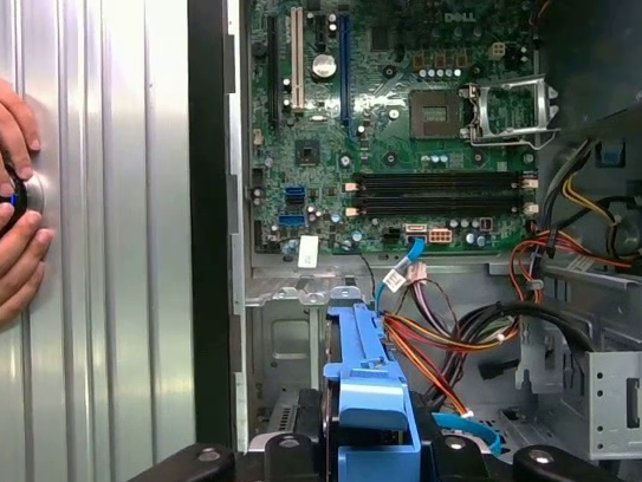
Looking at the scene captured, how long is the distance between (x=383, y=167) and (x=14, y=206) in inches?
12.60

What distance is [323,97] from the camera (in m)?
0.399

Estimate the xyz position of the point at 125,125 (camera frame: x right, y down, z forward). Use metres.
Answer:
(-0.178, -0.105, 0.427)

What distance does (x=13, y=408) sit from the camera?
0.439m

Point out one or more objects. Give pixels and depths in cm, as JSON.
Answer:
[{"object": "blue rail", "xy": [368, 380], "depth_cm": 12.7}]

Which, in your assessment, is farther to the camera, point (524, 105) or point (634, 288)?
point (524, 105)

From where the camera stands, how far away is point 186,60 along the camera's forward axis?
0.248 meters

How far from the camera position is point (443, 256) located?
0.407 metres

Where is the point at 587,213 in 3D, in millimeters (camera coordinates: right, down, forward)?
(235, -24, 403)

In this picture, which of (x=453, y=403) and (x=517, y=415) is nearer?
(x=453, y=403)

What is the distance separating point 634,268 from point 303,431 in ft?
1.161

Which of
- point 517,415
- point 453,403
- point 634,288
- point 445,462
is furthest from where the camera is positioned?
point 517,415

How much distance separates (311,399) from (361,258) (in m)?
0.274

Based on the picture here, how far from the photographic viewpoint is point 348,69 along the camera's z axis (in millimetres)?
397

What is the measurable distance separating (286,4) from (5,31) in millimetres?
261

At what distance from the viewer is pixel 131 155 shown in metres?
0.428

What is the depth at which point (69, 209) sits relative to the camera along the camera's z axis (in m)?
0.432

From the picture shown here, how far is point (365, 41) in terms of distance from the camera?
39.7 cm
